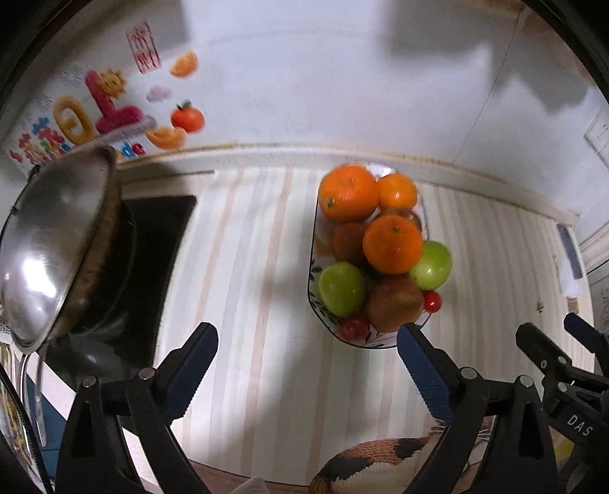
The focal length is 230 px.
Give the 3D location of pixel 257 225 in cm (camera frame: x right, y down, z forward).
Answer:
(-7.0, -4.8, 33.3)

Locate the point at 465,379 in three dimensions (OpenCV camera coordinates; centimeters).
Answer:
(5.8, 4.4, 6.2)

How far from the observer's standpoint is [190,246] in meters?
0.321

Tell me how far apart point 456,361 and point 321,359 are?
0.187 meters

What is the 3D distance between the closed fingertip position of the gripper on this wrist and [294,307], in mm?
157

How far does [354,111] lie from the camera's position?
0.901 feet

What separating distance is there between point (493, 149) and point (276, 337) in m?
0.452

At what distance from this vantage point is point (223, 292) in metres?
0.293

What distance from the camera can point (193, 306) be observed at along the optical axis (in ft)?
0.935

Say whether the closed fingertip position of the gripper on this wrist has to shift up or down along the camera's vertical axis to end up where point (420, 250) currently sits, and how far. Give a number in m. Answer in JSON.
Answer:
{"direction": "up", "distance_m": 0.043}

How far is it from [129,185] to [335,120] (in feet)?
1.468

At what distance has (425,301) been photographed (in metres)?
0.239

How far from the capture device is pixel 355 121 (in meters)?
0.291

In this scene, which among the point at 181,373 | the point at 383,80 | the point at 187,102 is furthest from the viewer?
the point at 187,102

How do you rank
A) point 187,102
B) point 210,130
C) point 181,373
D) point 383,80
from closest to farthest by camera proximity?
point 181,373
point 383,80
point 187,102
point 210,130

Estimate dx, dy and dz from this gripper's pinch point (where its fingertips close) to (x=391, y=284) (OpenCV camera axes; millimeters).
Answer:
(86, -8, 92)

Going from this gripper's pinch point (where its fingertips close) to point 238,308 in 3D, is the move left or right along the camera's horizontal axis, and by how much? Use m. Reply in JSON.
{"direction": "left", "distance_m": 0.086}

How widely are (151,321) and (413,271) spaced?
1.134 feet

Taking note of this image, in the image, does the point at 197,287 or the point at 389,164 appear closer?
the point at 197,287

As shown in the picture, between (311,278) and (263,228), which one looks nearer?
(311,278)

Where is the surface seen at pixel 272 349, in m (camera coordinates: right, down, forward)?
(-0.041, 0.110, 0.264)

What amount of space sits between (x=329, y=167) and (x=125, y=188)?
44.2 cm

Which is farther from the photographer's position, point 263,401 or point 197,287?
point 197,287

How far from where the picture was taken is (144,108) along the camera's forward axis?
0.822 feet

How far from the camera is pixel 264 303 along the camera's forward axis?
287 millimetres

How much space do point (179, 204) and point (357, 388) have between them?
0.386 m

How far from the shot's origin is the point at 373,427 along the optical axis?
8.62 inches
